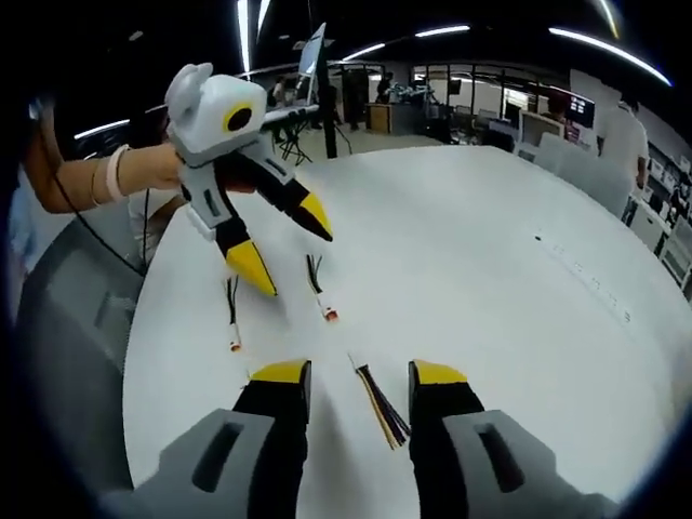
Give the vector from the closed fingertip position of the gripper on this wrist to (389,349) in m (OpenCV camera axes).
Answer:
(0.017, 0.013, 0.042)

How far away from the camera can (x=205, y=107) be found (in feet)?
0.34

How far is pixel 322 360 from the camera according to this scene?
16.5 cm

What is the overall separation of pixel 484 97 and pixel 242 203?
4.78 m

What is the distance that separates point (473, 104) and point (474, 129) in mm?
543

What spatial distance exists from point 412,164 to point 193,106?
0.49 m

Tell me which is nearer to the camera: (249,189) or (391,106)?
(249,189)

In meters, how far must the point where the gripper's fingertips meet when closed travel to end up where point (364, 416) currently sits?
0.05

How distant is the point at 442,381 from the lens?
84 millimetres

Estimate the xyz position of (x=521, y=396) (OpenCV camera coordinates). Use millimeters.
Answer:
(132, 105, 119)

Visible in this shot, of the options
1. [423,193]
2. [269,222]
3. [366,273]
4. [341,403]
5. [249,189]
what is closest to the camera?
[341,403]

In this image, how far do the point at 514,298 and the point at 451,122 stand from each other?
486.3 centimetres

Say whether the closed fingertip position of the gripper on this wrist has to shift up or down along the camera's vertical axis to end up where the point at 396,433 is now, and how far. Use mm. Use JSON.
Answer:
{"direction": "down", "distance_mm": 58}

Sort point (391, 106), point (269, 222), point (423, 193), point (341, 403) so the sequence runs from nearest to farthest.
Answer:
point (341, 403) → point (269, 222) → point (423, 193) → point (391, 106)

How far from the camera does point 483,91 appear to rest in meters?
2.87

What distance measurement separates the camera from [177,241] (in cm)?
31.7

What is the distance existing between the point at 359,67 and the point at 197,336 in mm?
5500

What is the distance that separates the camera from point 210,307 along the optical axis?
0.21 metres

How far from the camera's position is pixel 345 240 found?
28.0 cm

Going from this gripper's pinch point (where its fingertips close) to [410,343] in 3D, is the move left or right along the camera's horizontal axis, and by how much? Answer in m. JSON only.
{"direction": "right", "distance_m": 0.034}

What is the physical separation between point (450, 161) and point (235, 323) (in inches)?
23.96

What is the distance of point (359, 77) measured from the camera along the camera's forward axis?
3.74 m

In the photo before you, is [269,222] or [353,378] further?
[269,222]

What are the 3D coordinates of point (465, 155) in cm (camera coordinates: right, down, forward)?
(35.2, -33.9, 60.1)

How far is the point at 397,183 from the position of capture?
0.41 metres

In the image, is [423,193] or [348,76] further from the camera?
[348,76]

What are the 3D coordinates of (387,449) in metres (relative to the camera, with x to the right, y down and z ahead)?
(0.022, 0.121, 0.110)
